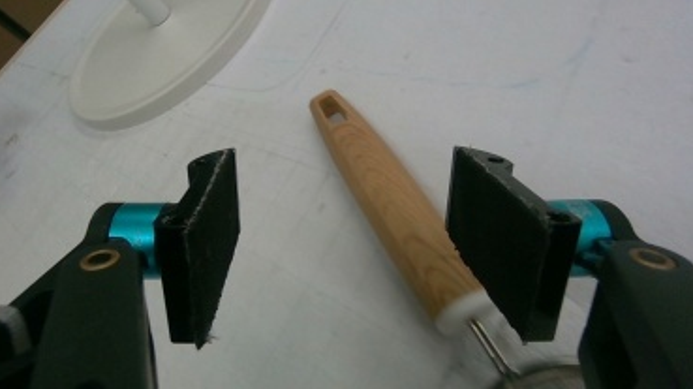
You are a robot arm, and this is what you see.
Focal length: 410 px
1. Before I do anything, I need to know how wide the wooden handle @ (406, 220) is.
0.9 inches.
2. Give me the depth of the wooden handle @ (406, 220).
5.8 inches.
